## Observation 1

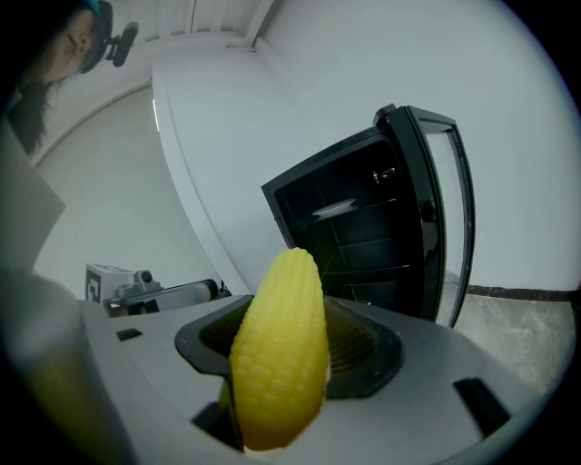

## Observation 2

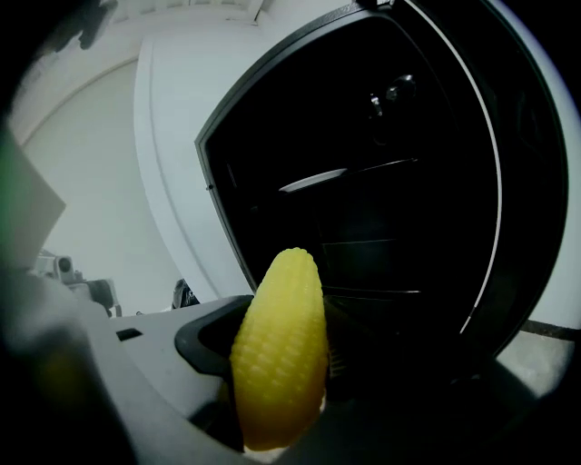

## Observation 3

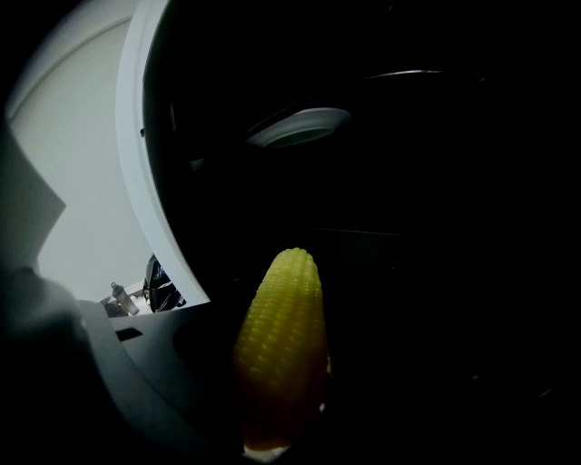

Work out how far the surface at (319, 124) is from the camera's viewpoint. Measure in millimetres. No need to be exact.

Somewhere near 154 mm.

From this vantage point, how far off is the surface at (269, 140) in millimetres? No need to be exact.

The depth is 181 mm.

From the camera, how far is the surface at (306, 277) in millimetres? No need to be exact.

Roughly 103 mm from the viewpoint.

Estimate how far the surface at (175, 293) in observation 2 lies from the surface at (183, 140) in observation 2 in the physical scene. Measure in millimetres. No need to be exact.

About 875 mm apart.

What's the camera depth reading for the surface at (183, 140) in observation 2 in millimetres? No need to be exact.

The surface at (183, 140) in observation 2 sits about 480 mm away.

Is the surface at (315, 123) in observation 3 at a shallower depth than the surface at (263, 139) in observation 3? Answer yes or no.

yes

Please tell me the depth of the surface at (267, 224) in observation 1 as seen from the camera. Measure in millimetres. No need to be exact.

Its depth is about 811 mm.

